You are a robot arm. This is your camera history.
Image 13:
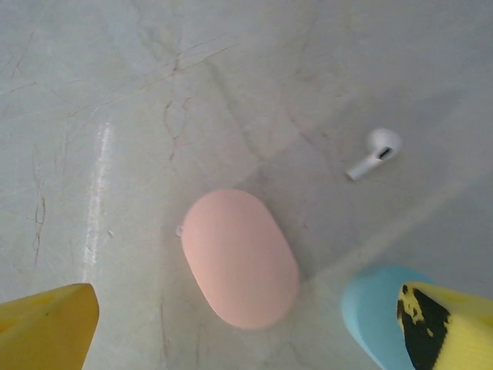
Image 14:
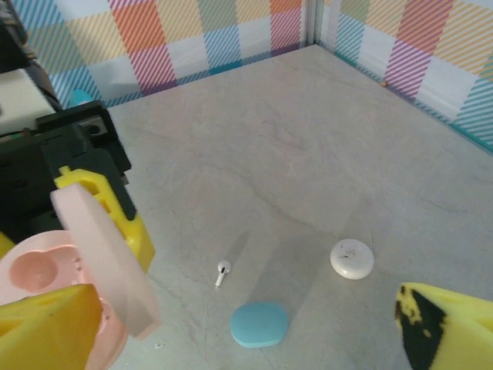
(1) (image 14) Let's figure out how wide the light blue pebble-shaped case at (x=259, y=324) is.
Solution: 59 mm
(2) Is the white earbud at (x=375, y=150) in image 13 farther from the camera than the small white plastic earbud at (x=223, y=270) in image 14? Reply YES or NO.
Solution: NO
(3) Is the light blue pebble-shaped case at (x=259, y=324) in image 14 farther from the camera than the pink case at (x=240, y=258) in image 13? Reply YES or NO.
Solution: YES
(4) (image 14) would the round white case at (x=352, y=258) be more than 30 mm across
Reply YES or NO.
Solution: YES
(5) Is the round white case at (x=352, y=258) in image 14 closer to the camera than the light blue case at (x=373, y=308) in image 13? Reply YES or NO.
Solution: NO
